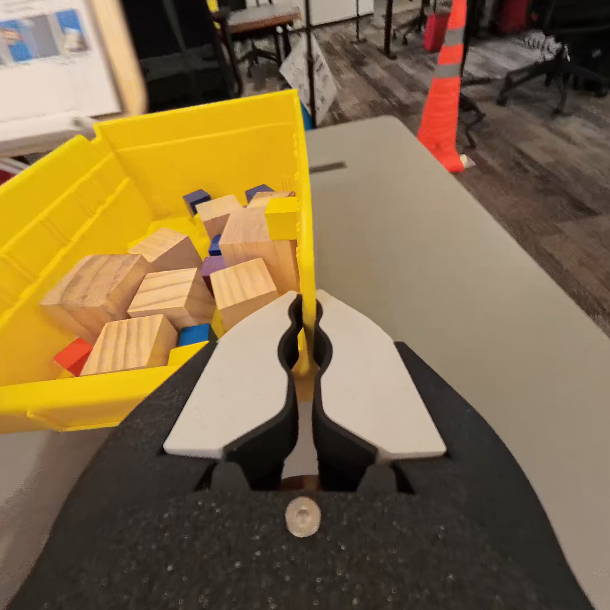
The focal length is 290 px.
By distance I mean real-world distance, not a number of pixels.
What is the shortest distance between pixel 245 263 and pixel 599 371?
27.3 cm

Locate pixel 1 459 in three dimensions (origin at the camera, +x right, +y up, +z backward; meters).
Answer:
(-0.243, -0.124, -0.228)

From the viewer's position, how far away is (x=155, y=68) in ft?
4.683

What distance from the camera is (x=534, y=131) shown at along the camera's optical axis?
188.4 cm

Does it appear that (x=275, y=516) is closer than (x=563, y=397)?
Yes

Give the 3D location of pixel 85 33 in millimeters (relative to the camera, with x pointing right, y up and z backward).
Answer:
(-245, 302, -339)

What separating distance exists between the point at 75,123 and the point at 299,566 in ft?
1.568

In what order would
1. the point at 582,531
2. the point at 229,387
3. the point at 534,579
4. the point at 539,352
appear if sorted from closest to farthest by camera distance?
the point at 534,579
the point at 229,387
the point at 582,531
the point at 539,352

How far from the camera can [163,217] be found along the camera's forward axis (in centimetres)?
36.4

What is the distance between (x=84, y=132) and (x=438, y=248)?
1.433ft

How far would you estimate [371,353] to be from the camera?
9.0 cm

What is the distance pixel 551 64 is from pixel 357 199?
9.089ft

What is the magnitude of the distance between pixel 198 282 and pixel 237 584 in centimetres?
18.8

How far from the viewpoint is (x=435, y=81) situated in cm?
150.2

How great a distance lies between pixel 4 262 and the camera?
0.194 meters

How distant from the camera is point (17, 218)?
0.209 meters

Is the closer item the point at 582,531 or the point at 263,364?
the point at 263,364

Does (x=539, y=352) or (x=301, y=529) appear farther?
(x=539, y=352)

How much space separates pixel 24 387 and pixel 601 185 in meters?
2.150

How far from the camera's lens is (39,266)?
216 millimetres

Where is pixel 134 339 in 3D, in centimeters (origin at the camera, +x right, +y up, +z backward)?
(-10.0, -2.1, -17.0)

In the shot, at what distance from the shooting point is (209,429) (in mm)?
66

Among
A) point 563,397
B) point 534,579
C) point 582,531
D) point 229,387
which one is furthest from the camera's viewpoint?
point 563,397
